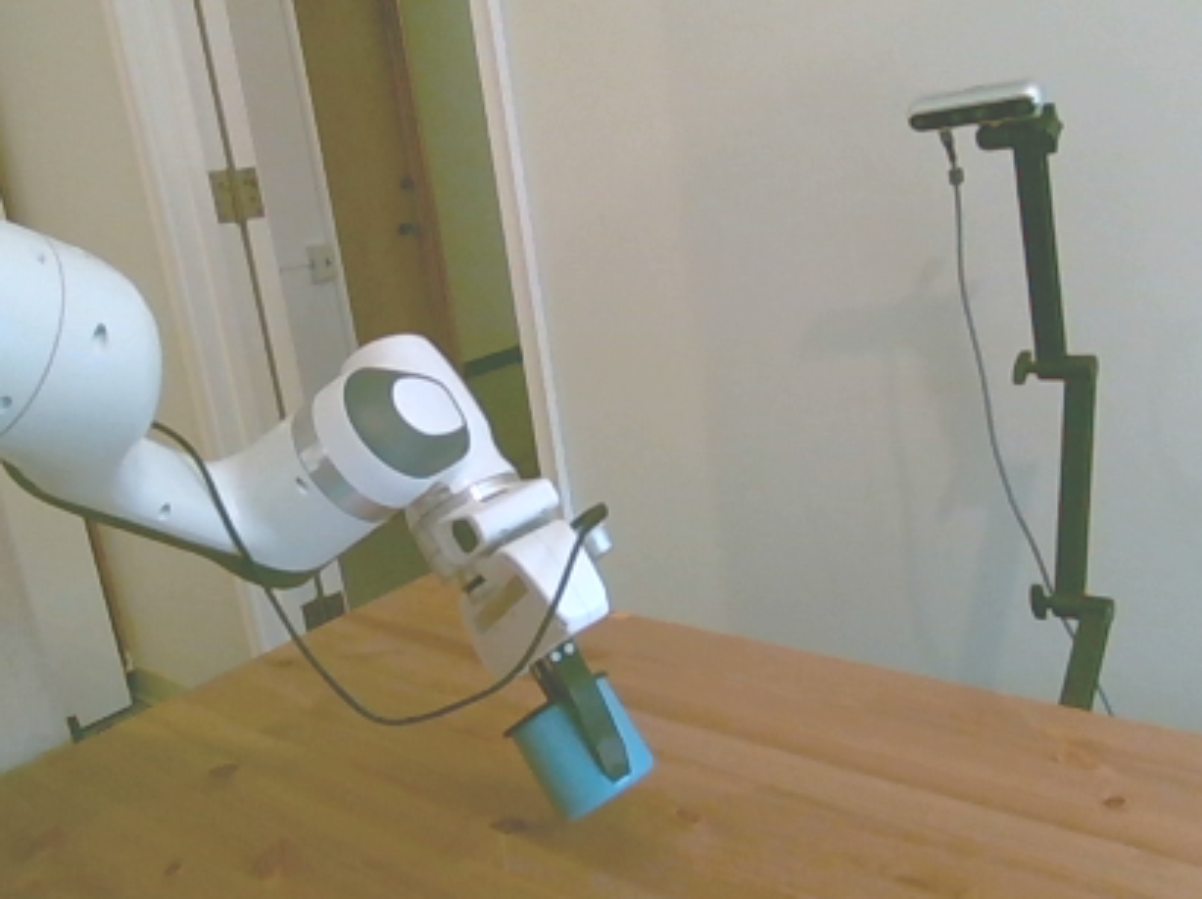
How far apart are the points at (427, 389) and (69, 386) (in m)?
0.263
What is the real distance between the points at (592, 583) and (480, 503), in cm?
10.5
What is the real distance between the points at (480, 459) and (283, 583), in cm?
15.7
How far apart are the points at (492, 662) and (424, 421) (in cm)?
23.6
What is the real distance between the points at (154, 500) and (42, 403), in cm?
16.2
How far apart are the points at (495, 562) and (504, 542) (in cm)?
2.2
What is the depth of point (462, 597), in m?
0.892
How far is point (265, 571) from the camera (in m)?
0.774
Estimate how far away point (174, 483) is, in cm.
71.3
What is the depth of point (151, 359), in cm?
58.3
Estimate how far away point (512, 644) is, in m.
0.841
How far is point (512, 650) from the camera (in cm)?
84.5
